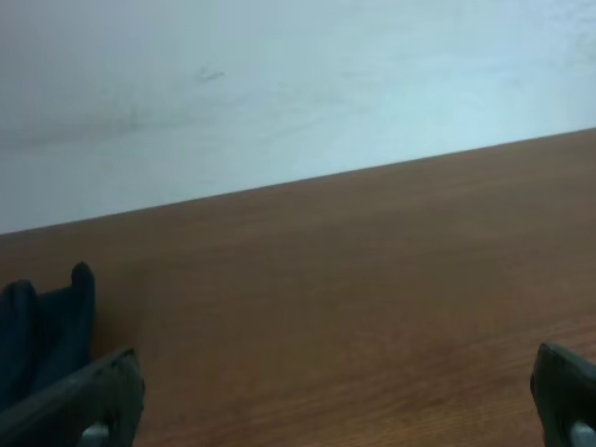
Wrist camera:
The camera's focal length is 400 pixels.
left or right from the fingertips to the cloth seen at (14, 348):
left
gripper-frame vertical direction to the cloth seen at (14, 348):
down
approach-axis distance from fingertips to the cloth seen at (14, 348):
7 inches
